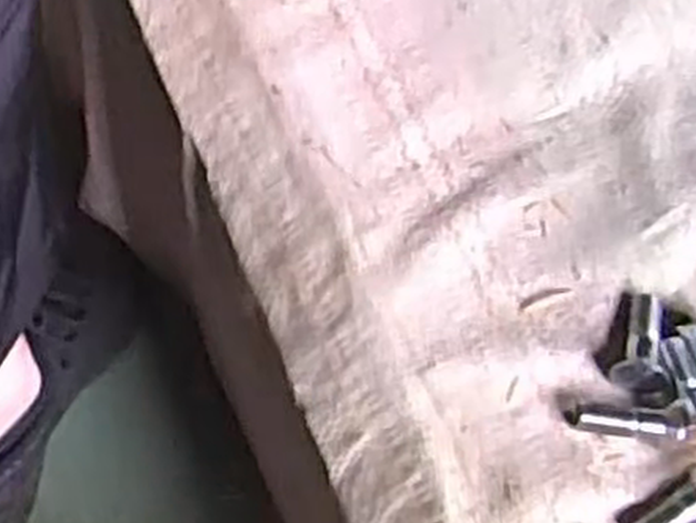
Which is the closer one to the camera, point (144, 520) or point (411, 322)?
point (411, 322)

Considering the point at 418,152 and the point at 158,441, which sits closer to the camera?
the point at 418,152

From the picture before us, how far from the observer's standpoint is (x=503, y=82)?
1.492 feet

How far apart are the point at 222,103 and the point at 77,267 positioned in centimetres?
25.0

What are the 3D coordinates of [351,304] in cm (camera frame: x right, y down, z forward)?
(0.1, 1.5, 39.3)

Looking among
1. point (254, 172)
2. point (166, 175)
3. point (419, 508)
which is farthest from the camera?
point (166, 175)

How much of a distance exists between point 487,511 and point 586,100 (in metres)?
0.18

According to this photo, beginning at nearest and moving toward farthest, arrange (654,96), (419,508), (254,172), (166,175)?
(419,508)
(254,172)
(654,96)
(166,175)

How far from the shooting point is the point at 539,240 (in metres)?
0.42

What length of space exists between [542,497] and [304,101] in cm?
17.3

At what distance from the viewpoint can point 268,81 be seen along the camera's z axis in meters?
0.43

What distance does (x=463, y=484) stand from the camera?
375mm

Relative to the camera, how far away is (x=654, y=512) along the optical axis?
38.2cm

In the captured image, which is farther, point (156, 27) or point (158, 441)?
point (158, 441)

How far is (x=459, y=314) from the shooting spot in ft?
1.33

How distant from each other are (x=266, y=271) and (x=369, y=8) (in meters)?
0.12

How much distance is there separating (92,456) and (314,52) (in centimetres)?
32.6

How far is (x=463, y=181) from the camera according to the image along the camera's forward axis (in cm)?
43.2

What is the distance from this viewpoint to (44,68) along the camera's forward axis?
60.9cm

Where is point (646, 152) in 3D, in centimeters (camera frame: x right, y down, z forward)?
(12.0, -4.4, 45.1)

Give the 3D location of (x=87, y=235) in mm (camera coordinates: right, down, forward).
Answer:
(-160, -16, 664)

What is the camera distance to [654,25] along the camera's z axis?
0.48 meters

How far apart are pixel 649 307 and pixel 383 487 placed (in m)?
0.12
